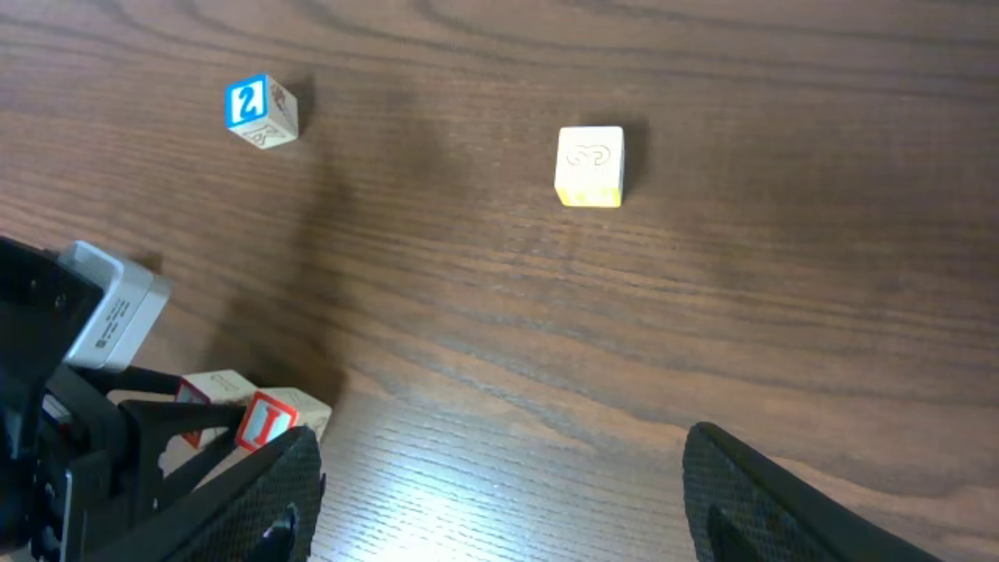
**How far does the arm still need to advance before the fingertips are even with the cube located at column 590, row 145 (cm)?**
17.0

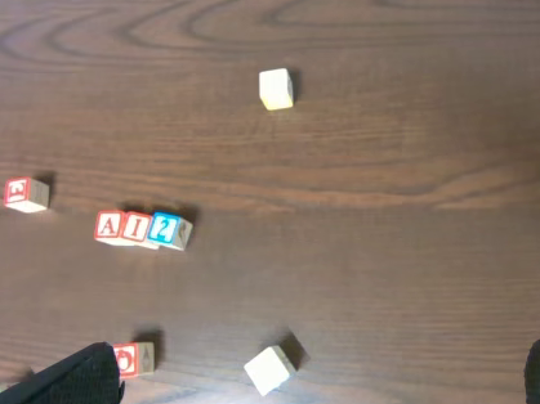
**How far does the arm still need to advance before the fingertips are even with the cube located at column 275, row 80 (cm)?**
39.5

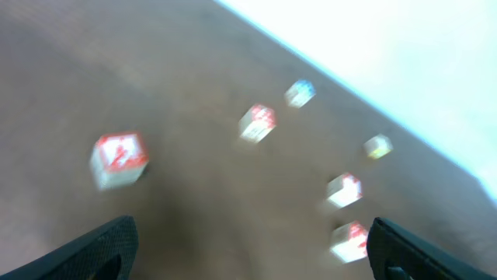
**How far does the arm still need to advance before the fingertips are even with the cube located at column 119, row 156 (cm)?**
10.0

